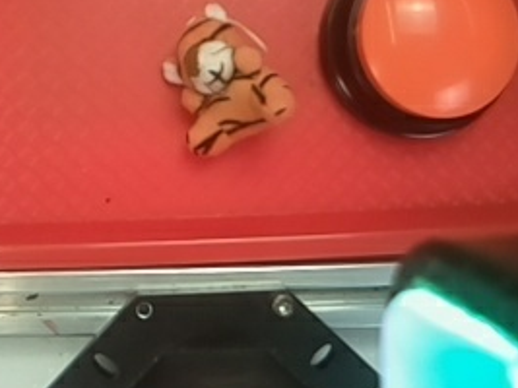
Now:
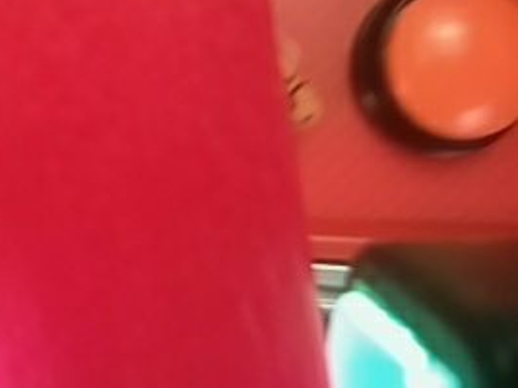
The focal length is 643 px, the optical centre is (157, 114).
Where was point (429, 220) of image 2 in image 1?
[415, 207]
